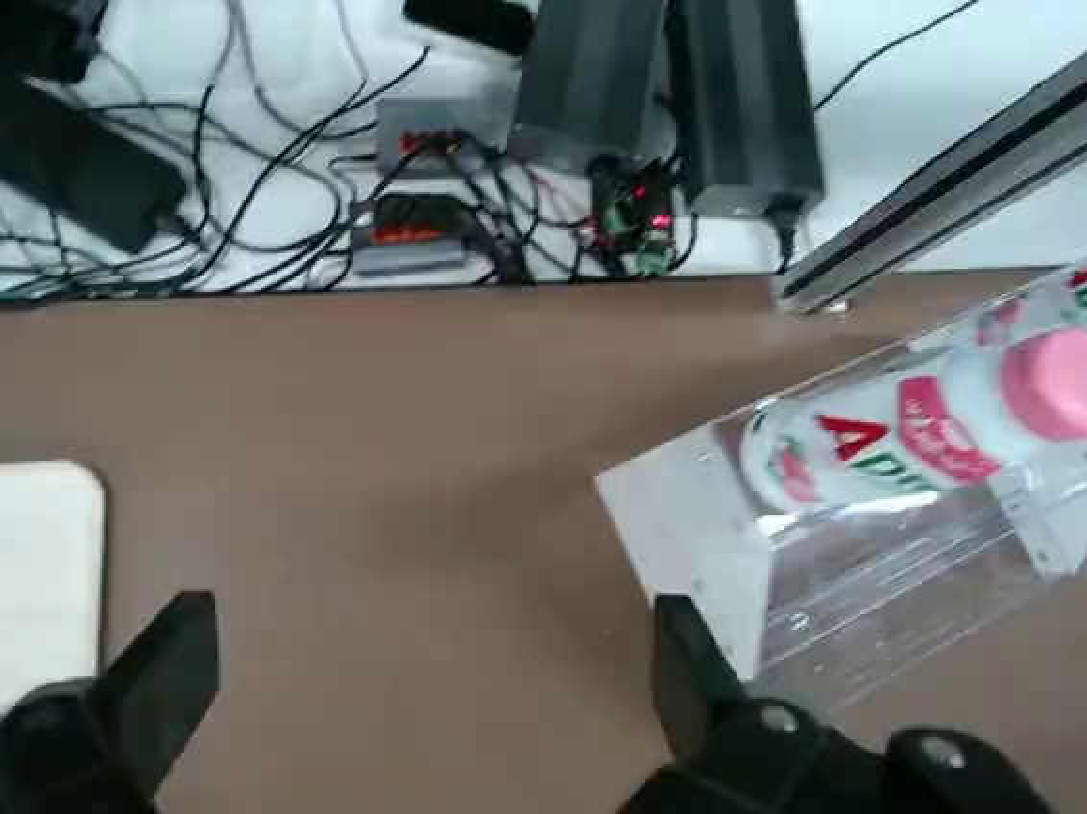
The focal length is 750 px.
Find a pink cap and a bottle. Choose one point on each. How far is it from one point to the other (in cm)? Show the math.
Pink cap: pixel (1045, 371), depth ≈ 26.0 cm
Bottle: pixel (951, 415), depth ≈ 29.7 cm
Offset in the image plane ≈ 2.1 cm
Depth offset = 29.7 − 26.0 = 3.7 cm
Total distance = √(offset in the image plane² + depth offset²) = √(2.1² + 3.7²) = 4.3 cm
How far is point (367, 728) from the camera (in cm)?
54.9
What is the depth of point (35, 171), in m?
0.61
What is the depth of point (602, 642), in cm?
59.1
